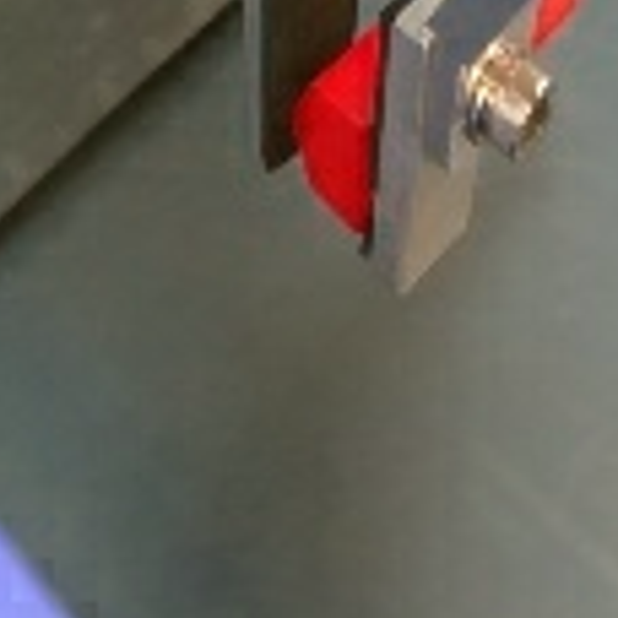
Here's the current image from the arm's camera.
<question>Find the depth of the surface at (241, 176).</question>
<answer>About 23.9 cm.</answer>
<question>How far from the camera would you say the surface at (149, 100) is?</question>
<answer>Its depth is about 25.0 cm.</answer>
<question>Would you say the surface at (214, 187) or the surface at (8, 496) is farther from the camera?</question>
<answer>The surface at (214, 187) is more distant.</answer>
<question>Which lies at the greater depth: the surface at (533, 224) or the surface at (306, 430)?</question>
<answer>It's the surface at (533, 224).</answer>
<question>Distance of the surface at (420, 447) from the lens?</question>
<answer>The surface at (420, 447) sits about 20.4 cm away.</answer>
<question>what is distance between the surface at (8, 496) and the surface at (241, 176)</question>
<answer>That's roughly 9.1 cm.</answer>
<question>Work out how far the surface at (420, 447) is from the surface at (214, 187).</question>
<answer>It's about 8.0 cm.</answer>
